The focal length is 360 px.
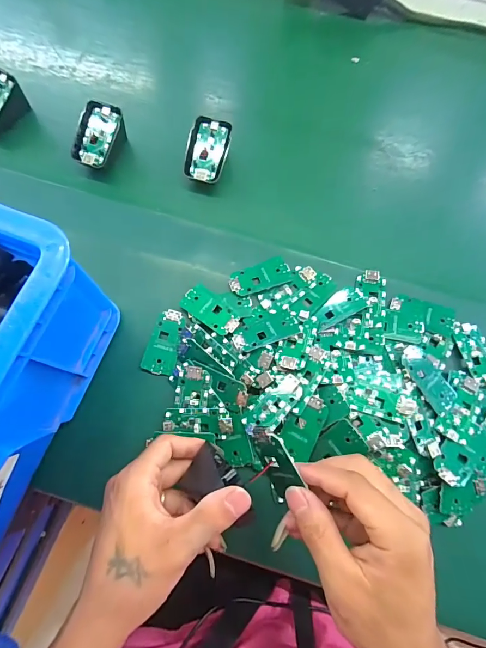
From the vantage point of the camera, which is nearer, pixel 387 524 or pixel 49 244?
pixel 387 524

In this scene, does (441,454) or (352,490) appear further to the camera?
(441,454)

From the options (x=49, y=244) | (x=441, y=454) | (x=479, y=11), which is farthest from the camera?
(x=479, y=11)

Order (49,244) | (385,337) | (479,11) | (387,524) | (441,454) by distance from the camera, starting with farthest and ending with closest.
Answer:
(479,11)
(385,337)
(441,454)
(49,244)
(387,524)

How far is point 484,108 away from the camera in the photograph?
1.792 feet

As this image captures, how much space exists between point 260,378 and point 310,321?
77 mm

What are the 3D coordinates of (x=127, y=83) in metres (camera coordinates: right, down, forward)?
(-0.146, -0.304, 0.452)

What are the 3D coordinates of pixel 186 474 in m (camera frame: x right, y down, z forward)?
(-0.045, 0.119, 0.283)

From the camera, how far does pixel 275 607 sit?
379 mm

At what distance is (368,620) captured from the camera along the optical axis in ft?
0.661

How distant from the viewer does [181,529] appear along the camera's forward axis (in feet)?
0.719

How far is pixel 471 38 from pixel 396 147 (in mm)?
158

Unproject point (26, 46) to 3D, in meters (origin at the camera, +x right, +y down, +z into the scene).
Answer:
(-0.285, -0.367, 0.473)

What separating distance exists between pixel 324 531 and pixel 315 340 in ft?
0.554

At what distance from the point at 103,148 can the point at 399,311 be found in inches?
14.36

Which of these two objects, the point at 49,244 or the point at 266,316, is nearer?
the point at 49,244

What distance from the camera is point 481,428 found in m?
0.324

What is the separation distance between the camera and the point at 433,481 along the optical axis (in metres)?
0.317

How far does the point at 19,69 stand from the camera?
456 millimetres

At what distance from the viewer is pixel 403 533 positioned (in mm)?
202

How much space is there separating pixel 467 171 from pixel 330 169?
22.1 cm

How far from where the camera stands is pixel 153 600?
21.6 cm

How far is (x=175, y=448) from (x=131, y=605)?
98mm
